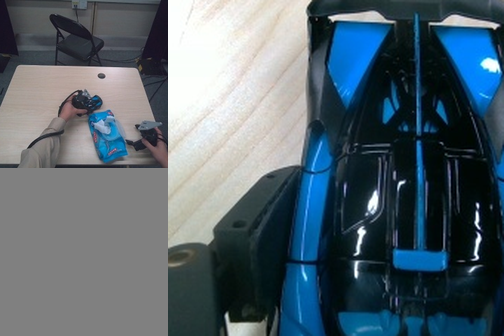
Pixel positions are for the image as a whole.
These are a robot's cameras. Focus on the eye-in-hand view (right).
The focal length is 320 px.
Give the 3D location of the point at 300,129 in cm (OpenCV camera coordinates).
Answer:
(-1.3, -1.4, 12.3)

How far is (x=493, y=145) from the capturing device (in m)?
0.076

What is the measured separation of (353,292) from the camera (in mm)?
70

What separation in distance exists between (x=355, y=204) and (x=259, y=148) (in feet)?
0.192

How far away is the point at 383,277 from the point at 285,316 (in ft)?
0.074

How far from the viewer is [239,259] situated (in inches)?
2.61

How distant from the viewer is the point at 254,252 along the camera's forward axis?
0.066m

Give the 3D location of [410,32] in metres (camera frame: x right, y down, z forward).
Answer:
(0.020, -0.037, 0.085)

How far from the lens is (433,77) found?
81 millimetres

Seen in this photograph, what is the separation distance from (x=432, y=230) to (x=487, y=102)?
37mm

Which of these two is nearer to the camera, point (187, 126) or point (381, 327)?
point (381, 327)

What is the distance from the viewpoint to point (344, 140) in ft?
0.269

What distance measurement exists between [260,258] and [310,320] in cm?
1.7

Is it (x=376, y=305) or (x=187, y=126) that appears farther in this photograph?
(x=187, y=126)

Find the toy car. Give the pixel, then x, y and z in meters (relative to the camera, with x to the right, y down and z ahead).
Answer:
[414,203], at (0.018, 0.008, 0.072)

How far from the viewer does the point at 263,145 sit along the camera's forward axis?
4.81 inches

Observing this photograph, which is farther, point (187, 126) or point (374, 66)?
point (187, 126)

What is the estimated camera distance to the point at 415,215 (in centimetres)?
7.1
